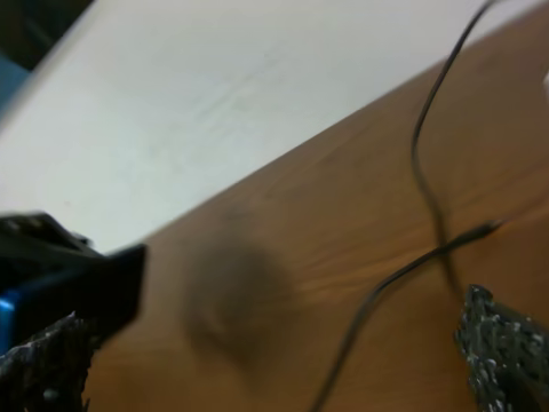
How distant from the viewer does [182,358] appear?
15.84 inches

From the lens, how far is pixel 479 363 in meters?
0.09

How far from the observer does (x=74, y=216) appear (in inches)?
32.15

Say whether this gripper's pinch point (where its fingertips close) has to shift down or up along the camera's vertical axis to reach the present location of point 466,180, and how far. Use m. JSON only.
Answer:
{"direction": "up", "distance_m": 0.057}

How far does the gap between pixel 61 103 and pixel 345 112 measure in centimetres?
50.1

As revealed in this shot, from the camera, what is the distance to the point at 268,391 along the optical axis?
11.88 inches

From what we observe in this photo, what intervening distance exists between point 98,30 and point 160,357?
49.0 centimetres

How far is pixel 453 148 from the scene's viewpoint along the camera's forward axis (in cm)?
37.7

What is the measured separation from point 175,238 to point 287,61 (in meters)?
0.36

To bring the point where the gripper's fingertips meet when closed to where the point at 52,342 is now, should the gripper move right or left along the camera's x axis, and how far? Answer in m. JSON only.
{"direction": "left", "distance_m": 0.045}

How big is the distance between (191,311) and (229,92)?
0.34 meters

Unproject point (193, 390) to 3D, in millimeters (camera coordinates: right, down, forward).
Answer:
(-78, 179, 355)

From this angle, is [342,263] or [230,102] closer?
[342,263]

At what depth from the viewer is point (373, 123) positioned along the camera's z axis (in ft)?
1.70

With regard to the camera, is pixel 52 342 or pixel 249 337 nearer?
pixel 52 342

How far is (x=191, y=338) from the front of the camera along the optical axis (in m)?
0.42

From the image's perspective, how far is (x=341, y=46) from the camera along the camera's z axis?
0.53m

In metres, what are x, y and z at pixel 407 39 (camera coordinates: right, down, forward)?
(0.183, -0.229, 0.513)

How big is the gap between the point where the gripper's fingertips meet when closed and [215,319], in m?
0.34

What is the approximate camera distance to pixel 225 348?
0.37m

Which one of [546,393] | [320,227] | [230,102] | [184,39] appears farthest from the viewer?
[230,102]

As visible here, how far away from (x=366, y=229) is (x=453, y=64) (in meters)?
0.28

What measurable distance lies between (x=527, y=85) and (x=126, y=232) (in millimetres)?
759

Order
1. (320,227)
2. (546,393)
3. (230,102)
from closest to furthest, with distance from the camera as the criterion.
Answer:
(546,393) < (320,227) < (230,102)

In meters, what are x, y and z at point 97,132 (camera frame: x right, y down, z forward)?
(-0.328, -0.137, 0.674)

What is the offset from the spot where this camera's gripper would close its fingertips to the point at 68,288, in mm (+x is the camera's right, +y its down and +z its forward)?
(-128, 18, 135)

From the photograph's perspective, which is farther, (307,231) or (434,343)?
(307,231)
